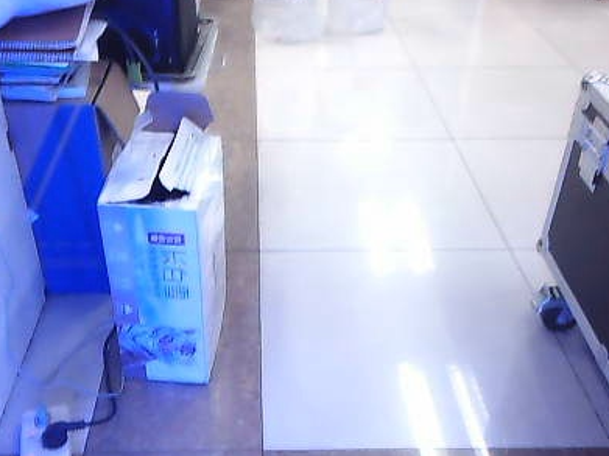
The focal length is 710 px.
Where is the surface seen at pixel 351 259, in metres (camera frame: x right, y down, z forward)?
(0.113, 0.076, 1.717)

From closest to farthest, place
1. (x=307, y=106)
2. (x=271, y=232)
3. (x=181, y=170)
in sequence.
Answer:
(x=181, y=170) < (x=271, y=232) < (x=307, y=106)

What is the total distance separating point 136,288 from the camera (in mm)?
1196

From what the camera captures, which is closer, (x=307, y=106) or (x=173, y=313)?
(x=173, y=313)

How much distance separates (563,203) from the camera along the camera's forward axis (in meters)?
1.453

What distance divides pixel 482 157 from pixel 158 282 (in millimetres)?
1319

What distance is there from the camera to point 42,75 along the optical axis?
4.128ft

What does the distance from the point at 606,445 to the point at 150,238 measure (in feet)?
2.841

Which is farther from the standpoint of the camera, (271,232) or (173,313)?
(271,232)

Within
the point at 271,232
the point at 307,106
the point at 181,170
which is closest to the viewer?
the point at 181,170

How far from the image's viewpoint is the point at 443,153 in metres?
2.223

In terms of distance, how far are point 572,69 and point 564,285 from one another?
168.1cm

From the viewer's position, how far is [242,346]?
1428 mm

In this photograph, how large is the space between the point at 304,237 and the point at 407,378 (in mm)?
533

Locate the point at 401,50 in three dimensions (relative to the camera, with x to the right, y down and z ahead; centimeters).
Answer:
(39.5, -72.9, 300.8)

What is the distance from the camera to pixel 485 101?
2.570m

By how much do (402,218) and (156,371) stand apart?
844mm

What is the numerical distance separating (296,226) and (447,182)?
1.651 feet

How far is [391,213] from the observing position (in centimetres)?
190.4

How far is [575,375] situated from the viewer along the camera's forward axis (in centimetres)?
140.3

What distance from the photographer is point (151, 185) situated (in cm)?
112.9

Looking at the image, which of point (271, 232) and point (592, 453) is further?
point (271, 232)

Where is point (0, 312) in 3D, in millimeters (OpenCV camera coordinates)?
(-543, 150, 1236)
